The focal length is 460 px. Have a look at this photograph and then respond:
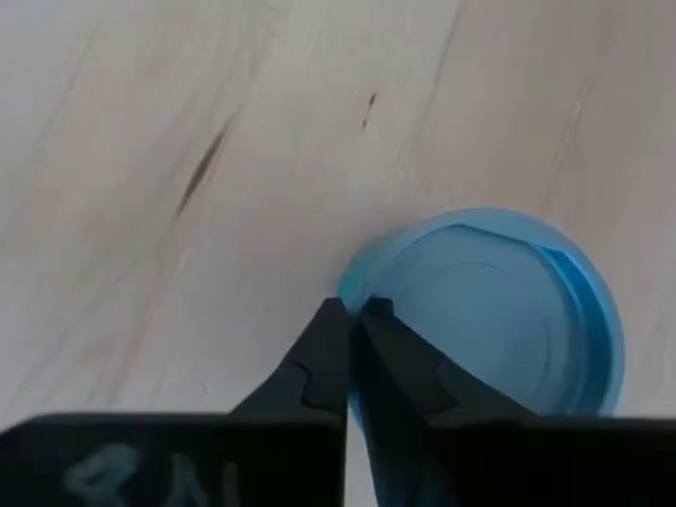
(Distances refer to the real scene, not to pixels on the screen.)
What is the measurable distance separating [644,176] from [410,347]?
0.341 feet

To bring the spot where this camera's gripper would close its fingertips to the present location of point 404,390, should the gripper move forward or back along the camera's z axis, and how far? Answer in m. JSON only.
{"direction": "back", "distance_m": 0.042}

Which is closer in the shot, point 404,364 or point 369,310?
point 404,364

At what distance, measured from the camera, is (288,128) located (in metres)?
0.12

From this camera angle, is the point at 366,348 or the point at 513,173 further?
the point at 513,173

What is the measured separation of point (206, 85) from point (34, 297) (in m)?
0.07

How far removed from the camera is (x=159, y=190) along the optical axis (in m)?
0.12

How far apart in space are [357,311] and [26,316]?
8.6cm

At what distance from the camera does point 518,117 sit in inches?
5.28

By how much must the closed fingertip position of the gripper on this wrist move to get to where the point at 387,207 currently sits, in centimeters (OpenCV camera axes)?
(1.2, -3.0, 1.8)

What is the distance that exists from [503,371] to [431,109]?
0.07 m

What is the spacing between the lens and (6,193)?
0.11 m

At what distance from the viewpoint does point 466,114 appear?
13.2 cm

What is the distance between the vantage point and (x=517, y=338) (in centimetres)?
10.7

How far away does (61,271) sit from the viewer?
114mm

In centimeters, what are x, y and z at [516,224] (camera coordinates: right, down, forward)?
(4.0, -0.7, 10.7)

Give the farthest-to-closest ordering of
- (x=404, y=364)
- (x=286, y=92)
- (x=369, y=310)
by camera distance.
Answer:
1. (x=286, y=92)
2. (x=369, y=310)
3. (x=404, y=364)

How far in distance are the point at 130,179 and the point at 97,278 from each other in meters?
0.03

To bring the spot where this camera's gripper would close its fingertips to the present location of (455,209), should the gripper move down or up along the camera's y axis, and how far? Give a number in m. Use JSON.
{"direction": "up", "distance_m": 0.030}

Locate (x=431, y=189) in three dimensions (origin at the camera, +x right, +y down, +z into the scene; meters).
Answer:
(0.026, -0.018, 0.130)

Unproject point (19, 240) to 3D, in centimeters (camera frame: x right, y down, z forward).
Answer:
(-8.4, -0.3, 11.2)

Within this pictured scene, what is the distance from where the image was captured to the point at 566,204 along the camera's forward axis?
0.448ft

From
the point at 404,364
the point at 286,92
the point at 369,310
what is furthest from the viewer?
the point at 286,92

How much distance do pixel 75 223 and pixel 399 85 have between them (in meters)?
0.10

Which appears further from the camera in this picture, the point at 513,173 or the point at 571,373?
the point at 513,173

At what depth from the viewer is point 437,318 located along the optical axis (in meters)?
0.11

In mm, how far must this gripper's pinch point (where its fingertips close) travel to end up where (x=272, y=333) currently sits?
24
